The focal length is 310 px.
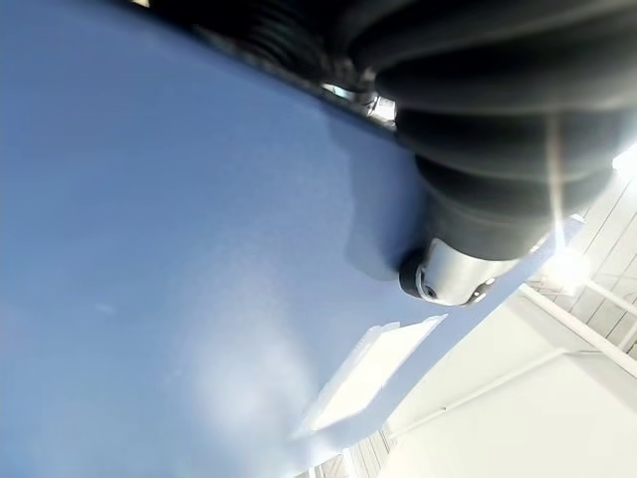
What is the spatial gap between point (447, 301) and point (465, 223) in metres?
0.037

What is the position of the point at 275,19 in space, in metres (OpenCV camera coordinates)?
(-0.010, -0.047, 0.062)

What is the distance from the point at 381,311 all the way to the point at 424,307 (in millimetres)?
26

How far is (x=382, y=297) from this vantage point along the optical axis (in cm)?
12.4

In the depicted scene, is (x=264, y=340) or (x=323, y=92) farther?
(x=264, y=340)

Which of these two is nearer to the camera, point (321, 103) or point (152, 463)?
point (321, 103)

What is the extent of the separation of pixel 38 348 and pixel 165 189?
0.050m

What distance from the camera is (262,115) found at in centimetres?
6.0

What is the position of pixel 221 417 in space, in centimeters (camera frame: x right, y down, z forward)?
(-4.3, 6.8, 13.1)

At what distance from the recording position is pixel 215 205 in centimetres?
6.8

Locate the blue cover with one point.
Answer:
(179, 259)

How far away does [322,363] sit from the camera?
13.6 centimetres

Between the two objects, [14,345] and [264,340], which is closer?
[14,345]

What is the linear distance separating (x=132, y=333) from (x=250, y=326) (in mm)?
32

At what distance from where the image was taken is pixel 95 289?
0.068 metres

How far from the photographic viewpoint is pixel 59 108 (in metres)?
0.047

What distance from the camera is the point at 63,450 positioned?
10.1 cm

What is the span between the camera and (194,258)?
74mm
